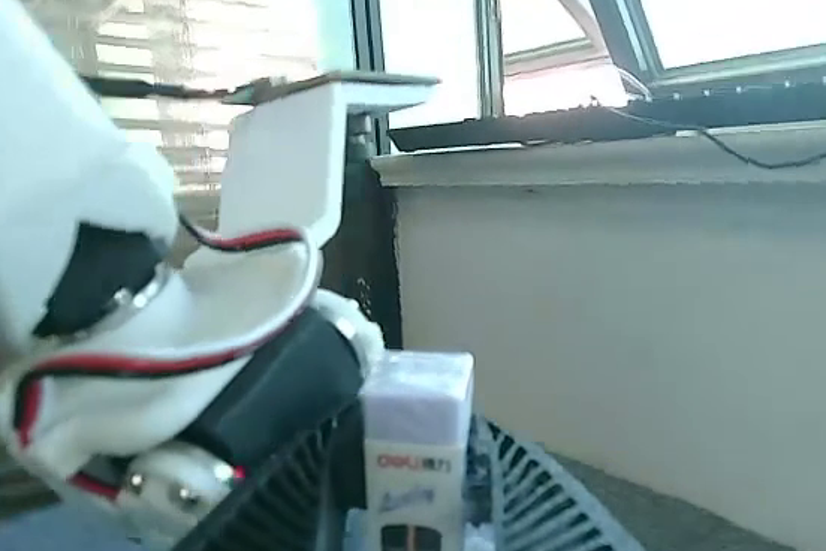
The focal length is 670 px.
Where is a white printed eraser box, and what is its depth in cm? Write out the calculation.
Position in the image: (418, 394)
Edges: (368, 502), (464, 506)
Size in pixels = sqrt((464 - 368)**2 + (506 - 502)**2) = 96 px
Actual size ~ 1.6 cm
Distance from the camera = focal length * actual size / size in pixels = 670 * 1.6 / 96 = 11.2 cm
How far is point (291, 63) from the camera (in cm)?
67.9
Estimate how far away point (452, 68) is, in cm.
77.9
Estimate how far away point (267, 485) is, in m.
0.102
